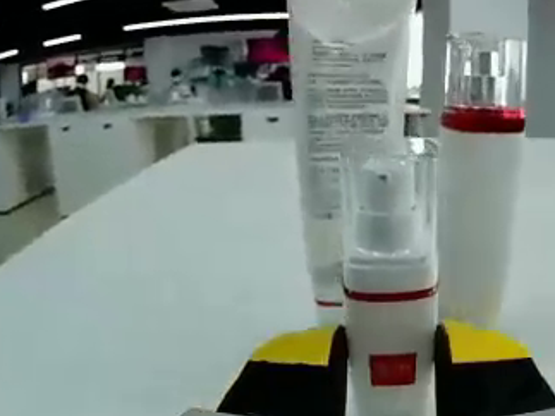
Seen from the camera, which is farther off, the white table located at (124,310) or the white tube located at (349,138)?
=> white table
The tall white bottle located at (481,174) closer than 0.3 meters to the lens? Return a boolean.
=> True
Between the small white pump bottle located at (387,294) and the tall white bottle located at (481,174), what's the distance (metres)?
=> 0.092
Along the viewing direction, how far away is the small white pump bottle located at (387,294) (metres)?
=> 0.092
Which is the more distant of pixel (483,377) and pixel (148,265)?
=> pixel (148,265)
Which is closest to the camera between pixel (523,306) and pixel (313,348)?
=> pixel (313,348)
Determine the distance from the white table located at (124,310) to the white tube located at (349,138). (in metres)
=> 0.198
